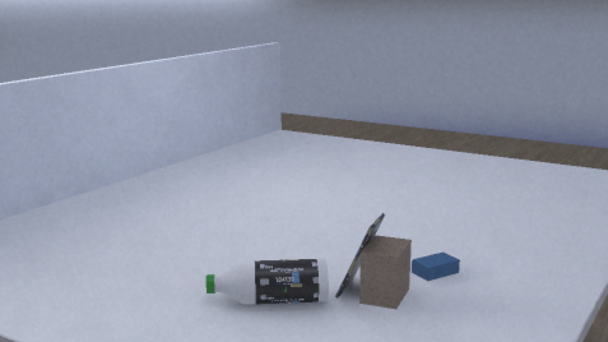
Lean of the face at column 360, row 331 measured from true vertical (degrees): 90
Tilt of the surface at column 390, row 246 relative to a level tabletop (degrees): 0
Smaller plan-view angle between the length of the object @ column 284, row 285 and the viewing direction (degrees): 86
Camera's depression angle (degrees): 15
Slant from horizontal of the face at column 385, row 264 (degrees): 90
